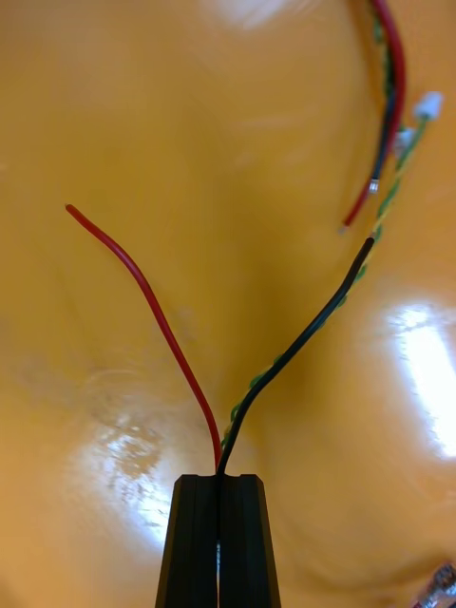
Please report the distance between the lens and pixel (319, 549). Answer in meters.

~0.131 m.

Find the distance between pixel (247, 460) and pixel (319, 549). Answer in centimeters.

~4.5 cm.

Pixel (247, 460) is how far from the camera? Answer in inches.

~4.8 in.

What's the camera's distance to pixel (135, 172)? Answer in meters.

~0.099 m.

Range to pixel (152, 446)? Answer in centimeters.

~12.6 cm.

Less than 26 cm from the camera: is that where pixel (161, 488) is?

Yes.

